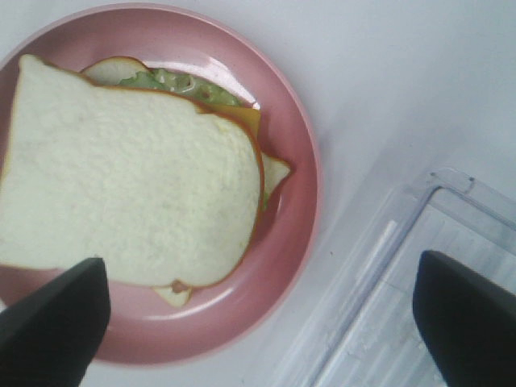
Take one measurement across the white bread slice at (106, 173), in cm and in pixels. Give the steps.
Actual span ≈ 12.6 cm
Opposite edges: (10, 158), (261, 197)
Span in the image = √((261 − 10)² + (197 − 158)²) = 254 px
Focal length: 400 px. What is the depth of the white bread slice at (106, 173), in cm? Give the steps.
Distance from the camera = focal length × actual span ÷ span in the image = 400 × 12.6 ÷ 254 = 19.8 cm
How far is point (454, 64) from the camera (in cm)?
25.1
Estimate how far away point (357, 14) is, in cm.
24.8
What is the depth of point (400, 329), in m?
0.263
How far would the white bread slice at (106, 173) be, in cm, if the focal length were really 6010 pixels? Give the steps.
Distance from the camera = focal length × actual span ÷ span in the image = 6010 × 12.6 ÷ 254 = 298.1 cm
